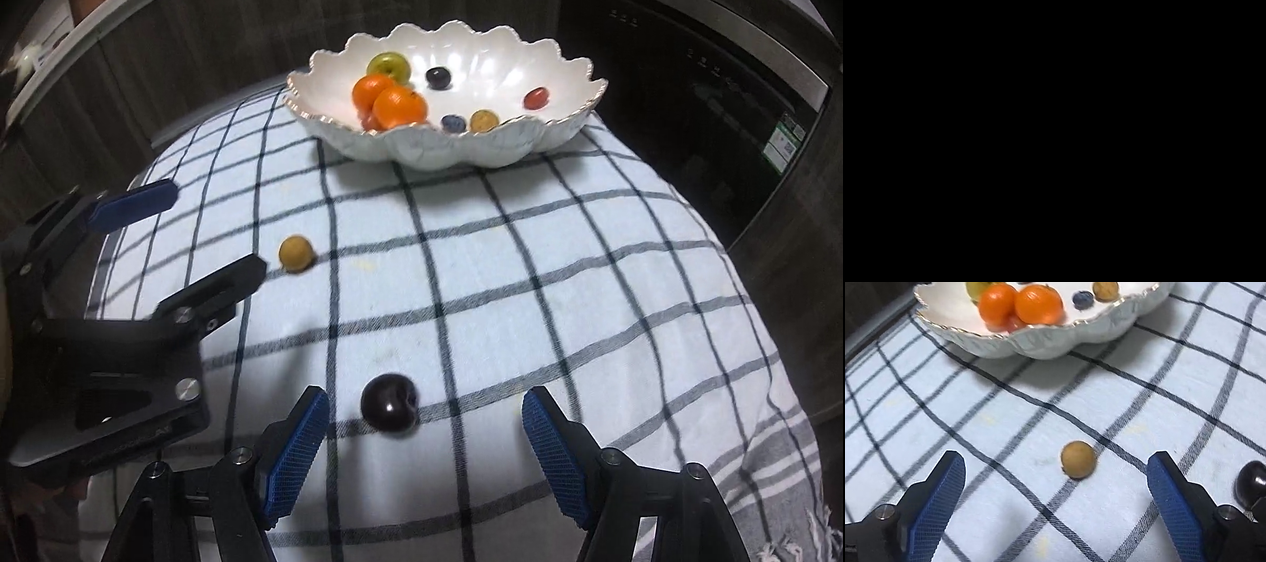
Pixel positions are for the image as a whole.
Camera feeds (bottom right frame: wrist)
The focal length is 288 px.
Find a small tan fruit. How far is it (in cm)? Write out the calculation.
Pixel: (1078, 458)
Opposite edges: (1061, 462), (1097, 457)
Size in the image = sqrt((1097 - 1061)^2 + (462 - 457)^2) = 36 px
Physical size ≈ 2.3 cm
Distance = focal length * physical size / size in the image = 288 * 2.3 / 36 = 18.4 cm
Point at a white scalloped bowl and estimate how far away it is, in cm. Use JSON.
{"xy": [1109, 325], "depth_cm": 19.7}
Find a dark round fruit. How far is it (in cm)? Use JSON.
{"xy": [1257, 483], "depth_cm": 12.5}
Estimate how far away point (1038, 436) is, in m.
0.205
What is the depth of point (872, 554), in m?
0.053
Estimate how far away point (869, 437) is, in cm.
23.3
